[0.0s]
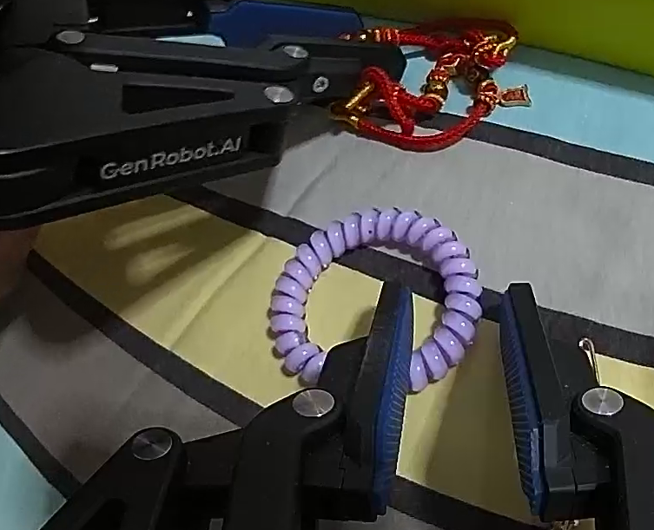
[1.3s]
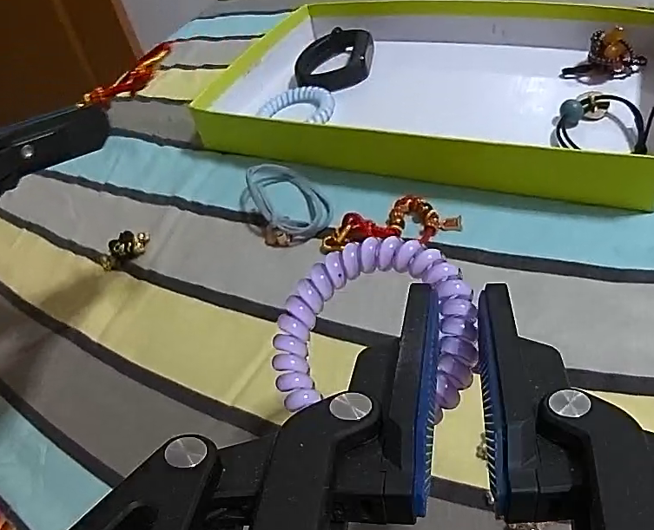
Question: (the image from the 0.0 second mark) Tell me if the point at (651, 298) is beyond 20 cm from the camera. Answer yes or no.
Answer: no

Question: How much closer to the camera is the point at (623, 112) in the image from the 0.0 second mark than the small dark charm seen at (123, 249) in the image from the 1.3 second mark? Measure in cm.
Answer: 15.8 cm

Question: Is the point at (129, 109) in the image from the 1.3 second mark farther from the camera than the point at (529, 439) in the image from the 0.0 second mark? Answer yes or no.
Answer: yes

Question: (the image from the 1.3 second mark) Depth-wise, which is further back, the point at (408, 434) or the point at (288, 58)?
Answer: the point at (288, 58)

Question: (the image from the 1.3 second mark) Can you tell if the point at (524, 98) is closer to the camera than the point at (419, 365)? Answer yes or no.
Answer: no

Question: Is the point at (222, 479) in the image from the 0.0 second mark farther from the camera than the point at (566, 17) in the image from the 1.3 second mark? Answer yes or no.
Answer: no

